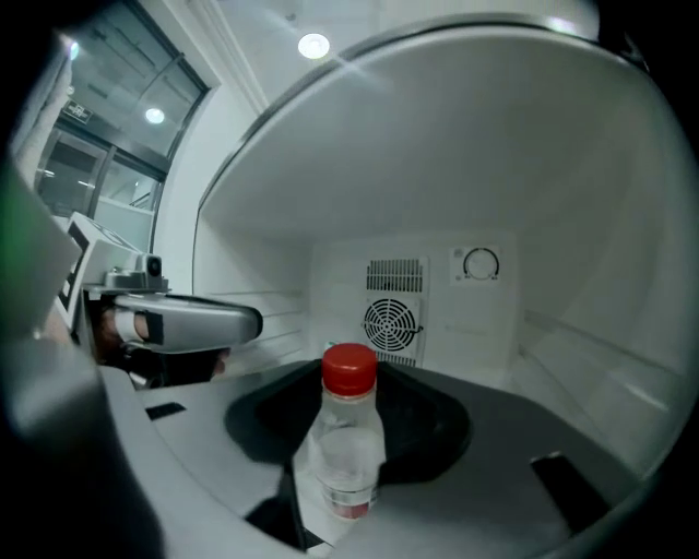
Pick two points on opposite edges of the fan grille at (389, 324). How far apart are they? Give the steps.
Physical size ≈ 8.3 cm
Edges: (370, 305), (409, 344)
Apparent size = √((409 − 370)² + (344 − 305)²) = 55 px
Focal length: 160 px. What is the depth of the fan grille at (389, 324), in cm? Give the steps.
Depth = focal length × physical size / apparent size = 160 × 8.3 / 55 = 24.1 cm
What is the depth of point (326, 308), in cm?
31.0
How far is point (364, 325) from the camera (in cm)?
26.0
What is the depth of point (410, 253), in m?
0.229
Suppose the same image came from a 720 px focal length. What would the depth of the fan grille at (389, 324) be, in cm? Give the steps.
Depth = focal length × physical size / apparent size = 720 × 8.3 / 55 = 108.7 cm
